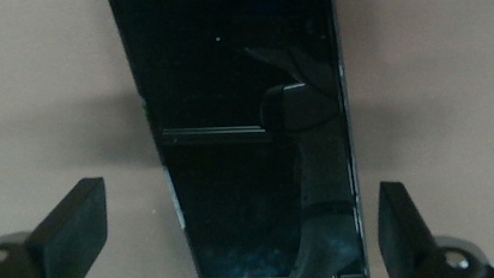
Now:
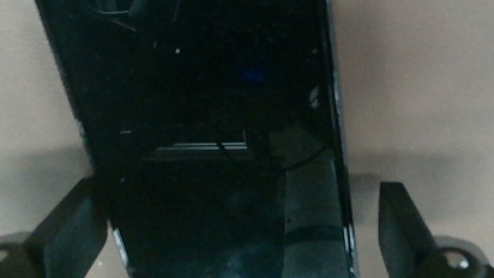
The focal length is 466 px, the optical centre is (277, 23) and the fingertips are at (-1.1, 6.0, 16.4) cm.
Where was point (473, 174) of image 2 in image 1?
[444, 121]
